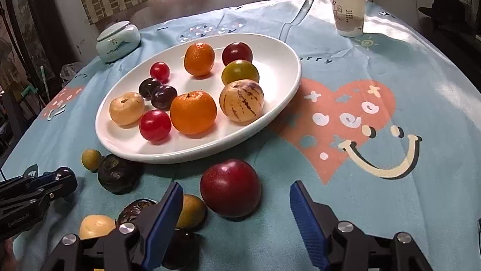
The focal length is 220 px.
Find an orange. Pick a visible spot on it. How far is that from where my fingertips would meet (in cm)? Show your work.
Where the fingertips would meet: pixel (239, 190), depth: about 12.9 cm
Orange: pixel (192, 109), depth: about 18.8 cm
Forward = object depth - fingertip depth = 18.8 - 12.9 = 5.9 cm
Right of the fingertips: about -4.1 cm
Down from the fingertips: about -5.5 cm
Distance = sqrt(forward^2 + right^2 + down^2) = sqrt(5.9^2 + (-4.1)^2 + (-5.5)^2) = 9.0 cm
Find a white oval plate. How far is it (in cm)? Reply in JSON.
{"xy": [277, 64], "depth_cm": 25.5}
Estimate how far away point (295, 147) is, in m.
0.179
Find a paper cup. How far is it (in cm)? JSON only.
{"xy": [347, 2], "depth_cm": 27.4}
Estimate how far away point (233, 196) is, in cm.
12.9
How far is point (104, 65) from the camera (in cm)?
51.4
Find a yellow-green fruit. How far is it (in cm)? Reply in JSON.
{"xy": [192, 215], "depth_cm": 13.6}
